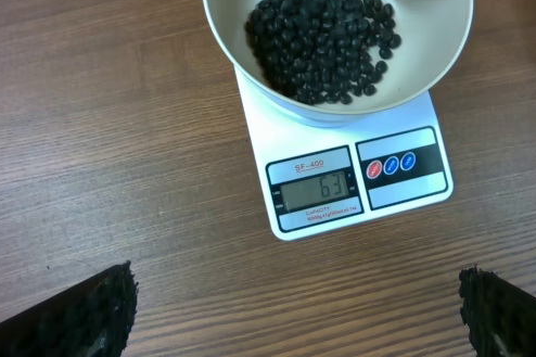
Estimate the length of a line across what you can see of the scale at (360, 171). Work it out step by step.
Real size ≈ 15.0 cm
Opposite edges: (255, 157), (435, 115)
Size in the image = √((435 − 255)² + (157 − 115)²) = 185 px
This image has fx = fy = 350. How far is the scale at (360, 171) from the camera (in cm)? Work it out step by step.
Distance from the camera = focal length × real size ÷ size in the image = 350 × 15.0 ÷ 185 = 28.4 cm
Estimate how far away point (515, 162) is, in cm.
31.2
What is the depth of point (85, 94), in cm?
29.5
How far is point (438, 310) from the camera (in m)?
0.28
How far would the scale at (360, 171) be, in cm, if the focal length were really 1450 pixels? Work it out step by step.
Distance from the camera = focal length × real size ÷ size in the image = 1450 × 15.0 ÷ 185 = 117.6 cm
